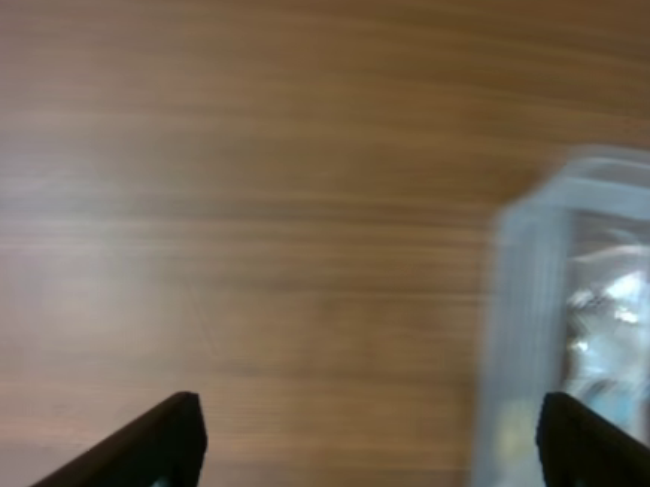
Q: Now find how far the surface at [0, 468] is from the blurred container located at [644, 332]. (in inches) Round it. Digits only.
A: 16
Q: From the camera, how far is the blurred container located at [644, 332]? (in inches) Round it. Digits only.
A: 12
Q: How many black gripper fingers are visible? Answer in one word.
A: Two
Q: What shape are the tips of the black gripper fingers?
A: Rounded and tapered
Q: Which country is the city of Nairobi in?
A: Nairobi is in Kenya.
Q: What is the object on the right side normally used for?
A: Holding or storing things
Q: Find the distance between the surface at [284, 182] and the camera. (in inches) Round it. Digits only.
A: 12
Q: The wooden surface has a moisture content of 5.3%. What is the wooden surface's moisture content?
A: The wooden surface's moisture content is 5.3%.
